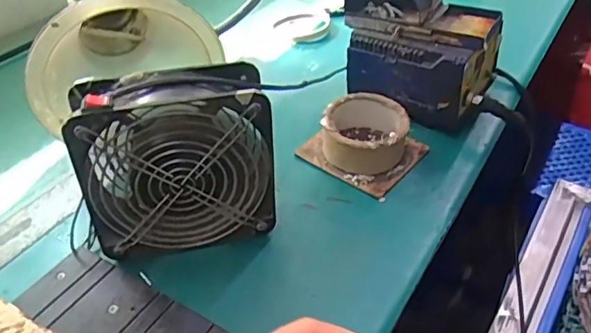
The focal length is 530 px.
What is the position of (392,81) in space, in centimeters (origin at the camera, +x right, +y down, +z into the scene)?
(10.8, -9.5, 59.5)

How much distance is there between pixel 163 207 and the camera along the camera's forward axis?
43.3 cm

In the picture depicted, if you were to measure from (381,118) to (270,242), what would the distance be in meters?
0.19

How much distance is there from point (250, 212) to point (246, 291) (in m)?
0.07

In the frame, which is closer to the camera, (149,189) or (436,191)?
(149,189)

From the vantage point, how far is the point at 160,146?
397 millimetres

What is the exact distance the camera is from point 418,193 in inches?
20.63

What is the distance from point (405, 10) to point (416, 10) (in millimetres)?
14

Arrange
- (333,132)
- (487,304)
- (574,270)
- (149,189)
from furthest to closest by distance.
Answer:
(487,304)
(574,270)
(333,132)
(149,189)

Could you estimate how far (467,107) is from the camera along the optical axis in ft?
1.90

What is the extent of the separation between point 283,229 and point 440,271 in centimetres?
55.4

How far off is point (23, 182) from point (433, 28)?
46.2cm

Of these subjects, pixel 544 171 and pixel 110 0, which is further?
pixel 544 171

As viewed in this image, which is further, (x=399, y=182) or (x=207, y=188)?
(x=399, y=182)

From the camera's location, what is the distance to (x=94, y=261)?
43.6cm

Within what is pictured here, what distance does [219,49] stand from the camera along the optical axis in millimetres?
509

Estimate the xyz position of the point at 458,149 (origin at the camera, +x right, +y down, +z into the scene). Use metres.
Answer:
(0.179, -0.019, 0.584)

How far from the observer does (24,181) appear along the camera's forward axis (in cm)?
56.2

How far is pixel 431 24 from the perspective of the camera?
0.57 meters

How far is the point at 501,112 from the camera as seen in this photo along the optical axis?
0.57m

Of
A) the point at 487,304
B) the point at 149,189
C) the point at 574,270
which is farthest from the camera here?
the point at 487,304

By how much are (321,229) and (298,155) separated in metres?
0.11

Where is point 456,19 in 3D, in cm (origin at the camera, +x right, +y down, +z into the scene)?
(17.8, -16.2, 58.7)
